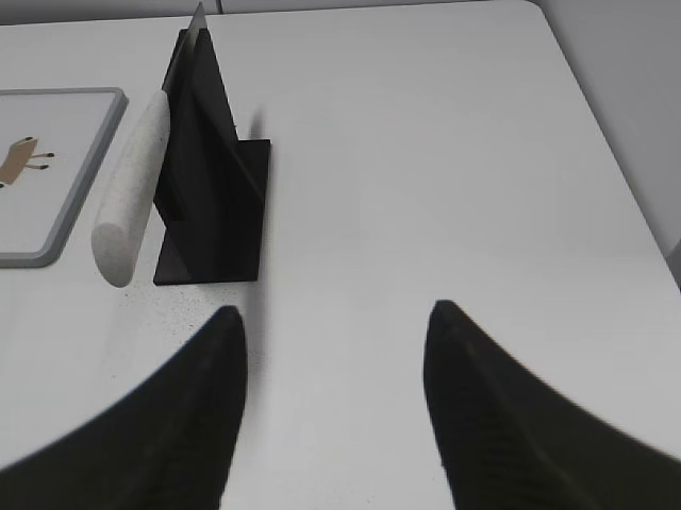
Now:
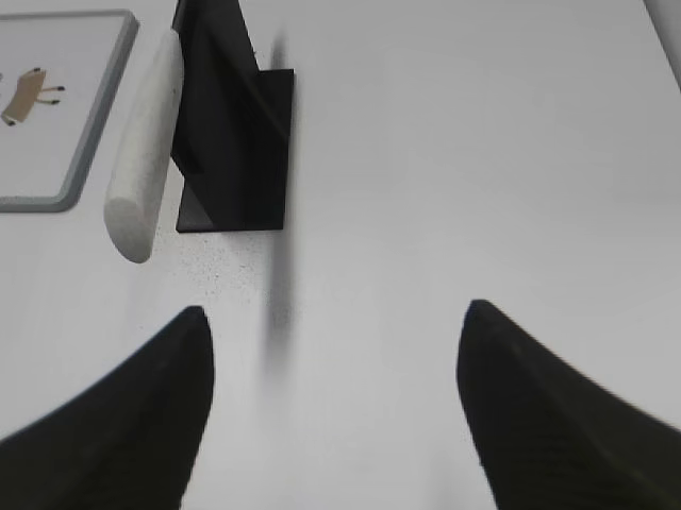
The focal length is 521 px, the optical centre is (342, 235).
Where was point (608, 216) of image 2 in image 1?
[560, 266]
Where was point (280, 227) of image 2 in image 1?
[254, 279]
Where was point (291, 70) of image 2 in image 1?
[267, 140]
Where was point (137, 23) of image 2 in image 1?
[126, 100]
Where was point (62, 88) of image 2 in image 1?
[51, 155]
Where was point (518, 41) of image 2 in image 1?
[473, 119]
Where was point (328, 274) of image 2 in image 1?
[300, 321]
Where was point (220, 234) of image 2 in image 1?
[196, 286]
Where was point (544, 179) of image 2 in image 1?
[500, 234]
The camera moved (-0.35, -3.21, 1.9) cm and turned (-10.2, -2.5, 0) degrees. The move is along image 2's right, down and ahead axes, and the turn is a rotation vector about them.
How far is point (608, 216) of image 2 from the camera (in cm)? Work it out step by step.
In image 1: (560, 266)
Lens distortion: small
Without the rotation = (560, 266) rotated by (10.2, 2.5, 0) degrees = (589, 173)
Shift in y = 173 - 216 = -43 px
Pixels from centre = 173 - 235 = -62 px
Depth = (focal length * move down - pixels from centre * move ahead) / shift = (521 * (-3.21) - (-62) * 1.9) / (-43) = (-1672.41 - (-117.8)) / (-43) = -1554.61 / (-43) = 36.2 cm
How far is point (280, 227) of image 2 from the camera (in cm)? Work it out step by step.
In image 1: (254, 279)
Lens distortion: small
Without the rotation = (254, 279) rotated by (10.2, 2.5, 0) degrees = (277, 186)
Shift in y = 186 - 227 = -41 px
Pixels from centre = 186 - 235 = -49 px
Depth = (focal length * move down - pixels from centre * move ahead) / shift = (521 * (-3.21) - (-49) * 1.9) / (-41) = (-1672.41 - (-93.1)) / (-41) = -1579.31 / (-41) = 38.5 cm
